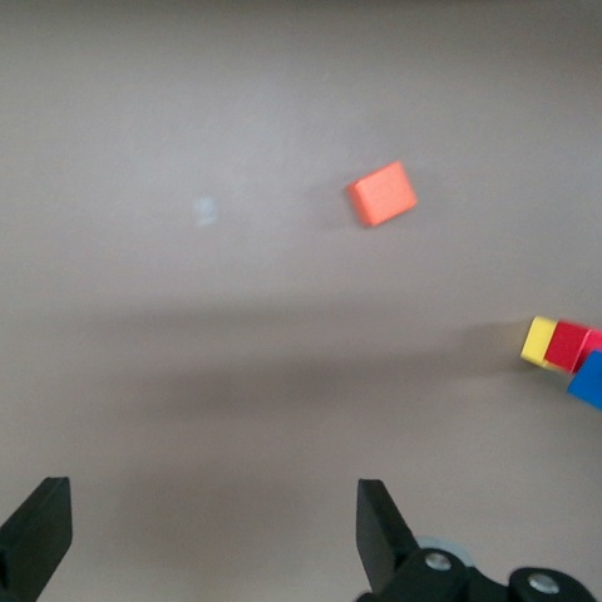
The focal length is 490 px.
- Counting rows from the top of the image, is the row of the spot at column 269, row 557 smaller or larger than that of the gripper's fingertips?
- larger
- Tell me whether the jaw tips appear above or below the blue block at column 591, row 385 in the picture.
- below
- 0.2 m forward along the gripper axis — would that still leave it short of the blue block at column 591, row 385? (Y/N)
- Y
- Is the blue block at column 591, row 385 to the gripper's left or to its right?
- right
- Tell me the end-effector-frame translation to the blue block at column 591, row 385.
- right by 0.326 m / down by 0.035 m / forward by 0.275 m
